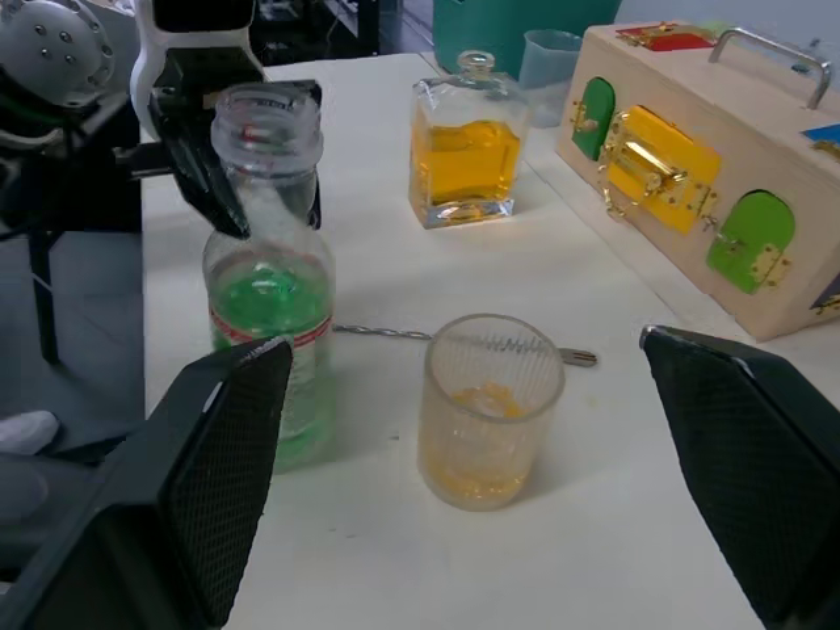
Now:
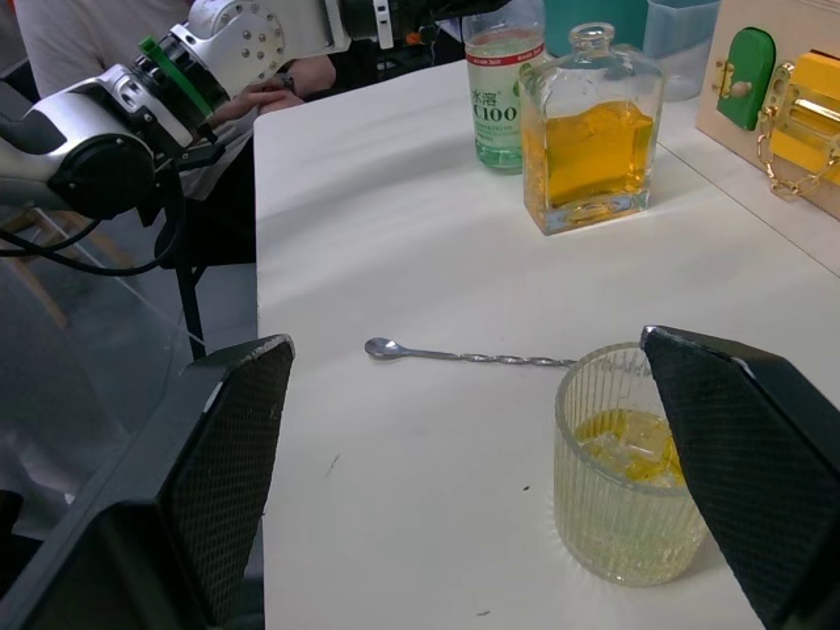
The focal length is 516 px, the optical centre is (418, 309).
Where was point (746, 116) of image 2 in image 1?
[592, 148]
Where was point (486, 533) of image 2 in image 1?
[359, 474]
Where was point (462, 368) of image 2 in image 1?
[345, 337]
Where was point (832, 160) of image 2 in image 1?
[647, 193]
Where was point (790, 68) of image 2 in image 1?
[624, 116]
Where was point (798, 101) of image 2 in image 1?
[628, 143]
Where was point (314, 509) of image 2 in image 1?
hidden
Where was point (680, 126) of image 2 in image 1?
[543, 149]
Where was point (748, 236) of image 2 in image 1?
[586, 246]
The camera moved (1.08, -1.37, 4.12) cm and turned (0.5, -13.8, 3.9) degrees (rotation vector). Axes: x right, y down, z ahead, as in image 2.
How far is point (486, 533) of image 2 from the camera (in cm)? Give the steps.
In image 1: (359, 474)
Lens distortion: small
Corrected for the turn = (359, 474) rotated by (-0.5, 13.8, -3.9) degrees = (495, 479)
Disparity in y = 479 - 533 = -54 px
Pixels from centre = 479 - 309 = 170 px
Depth = (focal length × move down - pixels from centre × move ahead) / disparity = (516 × (-1.37) - 170 × 4.12) / (-54) = (-706.92 - 700.4) / (-54) = -1407.32 / (-54) = 26.1 cm
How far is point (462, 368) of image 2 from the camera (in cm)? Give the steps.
In image 1: (345, 337)
Lens distortion: small
Corrected for the turn = (345, 337) rotated by (-0.5, 13.8, -3.9) degrees = (472, 342)
Disparity in y = 342 - 368 = -26 px
Pixels from centre = 342 - 309 = 33 px
Depth = (focal length × move down - pixels from centre × move ahead) / disparity = (516 × (-1.37) - 33 × 4.12) / (-26) = (-706.92 - 135.96) / (-26) = -842.88 / (-26) = 32.4 cm
